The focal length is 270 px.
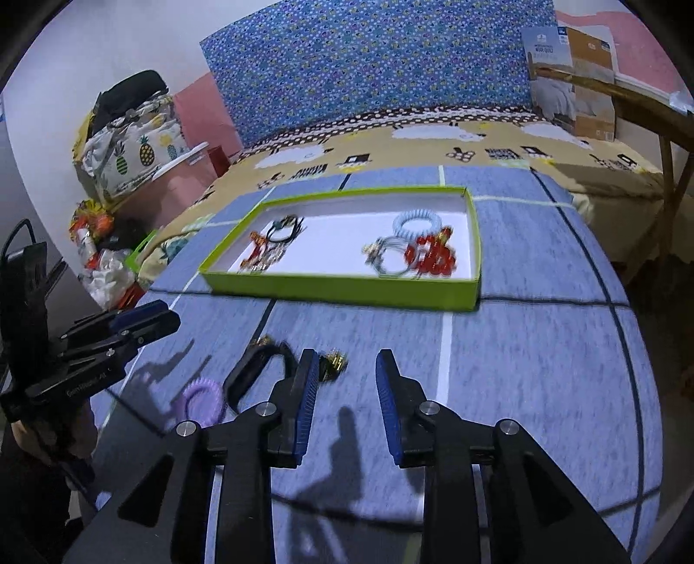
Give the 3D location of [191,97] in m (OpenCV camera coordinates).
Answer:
(-0.930, -1.168, 1.089)

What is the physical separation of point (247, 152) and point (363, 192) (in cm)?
123.8

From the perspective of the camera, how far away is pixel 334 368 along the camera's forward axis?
17.8 centimetres

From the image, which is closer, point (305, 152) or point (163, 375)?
point (163, 375)

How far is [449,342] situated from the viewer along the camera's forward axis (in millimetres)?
171

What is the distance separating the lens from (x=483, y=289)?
0.637ft

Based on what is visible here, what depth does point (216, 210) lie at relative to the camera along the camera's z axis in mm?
669

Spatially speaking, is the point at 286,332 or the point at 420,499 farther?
the point at 286,332

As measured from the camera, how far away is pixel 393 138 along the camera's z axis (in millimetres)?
808

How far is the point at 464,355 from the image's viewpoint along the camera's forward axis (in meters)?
0.16

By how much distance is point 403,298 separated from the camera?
195 mm

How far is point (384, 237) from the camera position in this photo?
27.3cm

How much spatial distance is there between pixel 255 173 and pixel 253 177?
6.1 centimetres

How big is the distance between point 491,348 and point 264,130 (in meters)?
1.58

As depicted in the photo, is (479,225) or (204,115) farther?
(204,115)

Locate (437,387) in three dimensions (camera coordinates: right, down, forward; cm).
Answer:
(5.7, 6.0, 15.2)

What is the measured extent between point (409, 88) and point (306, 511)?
1490 mm

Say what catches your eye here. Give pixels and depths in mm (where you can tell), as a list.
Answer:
- purple coil tie (203, 401)
- green-rimmed white tray (347, 288): 205 mm
